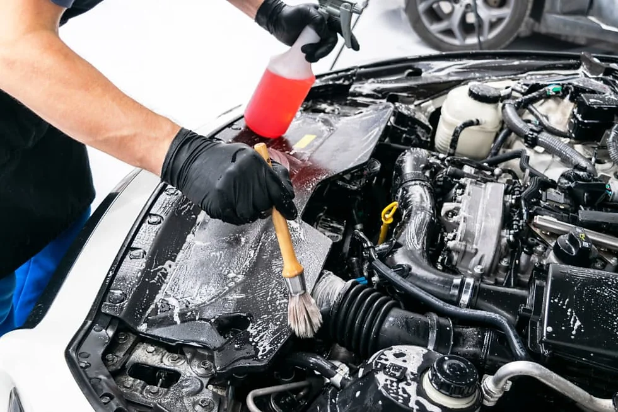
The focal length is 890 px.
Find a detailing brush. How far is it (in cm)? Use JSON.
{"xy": [294, 275], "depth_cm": 123.2}
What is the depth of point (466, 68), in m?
1.894
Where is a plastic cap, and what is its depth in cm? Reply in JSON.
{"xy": [454, 376], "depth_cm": 103.5}
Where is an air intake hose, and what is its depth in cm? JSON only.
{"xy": [398, 326], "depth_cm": 120.7}
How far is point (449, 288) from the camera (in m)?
1.261
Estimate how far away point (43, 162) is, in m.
1.598
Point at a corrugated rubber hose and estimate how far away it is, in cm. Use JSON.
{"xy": [543, 137], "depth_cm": 159.5}
